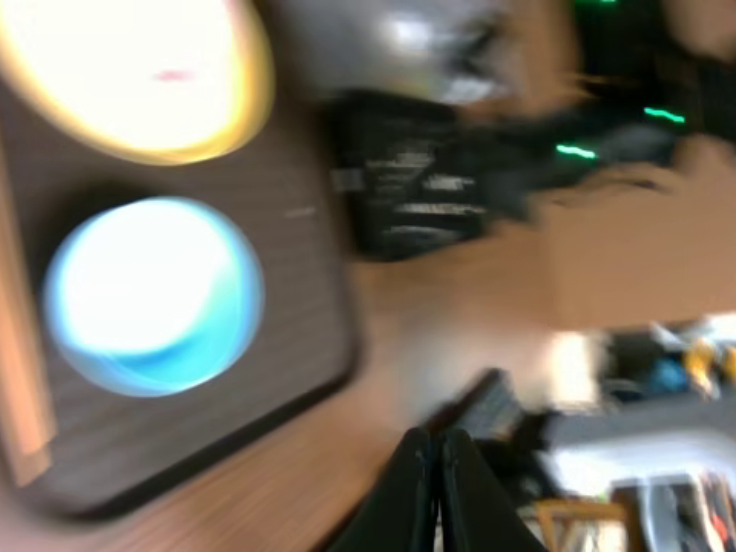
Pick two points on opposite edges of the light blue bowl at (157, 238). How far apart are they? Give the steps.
True size: about 12.5 cm
Edges: (116, 209), (191, 388)
Size in the image = sqrt((191 - 116)^2 + (388 - 209)^2) = 194 px
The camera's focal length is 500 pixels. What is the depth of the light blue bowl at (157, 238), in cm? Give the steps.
Distance = focal length * true size / size in the image = 500 * 12.5 / 194 = 32.2 cm
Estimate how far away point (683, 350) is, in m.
3.030
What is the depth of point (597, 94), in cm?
32.2
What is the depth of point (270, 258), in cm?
44.0
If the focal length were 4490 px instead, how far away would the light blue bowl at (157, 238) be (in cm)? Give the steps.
Distance = focal length * true size / size in the image = 4490 * 12.5 / 194 = 289.3 cm
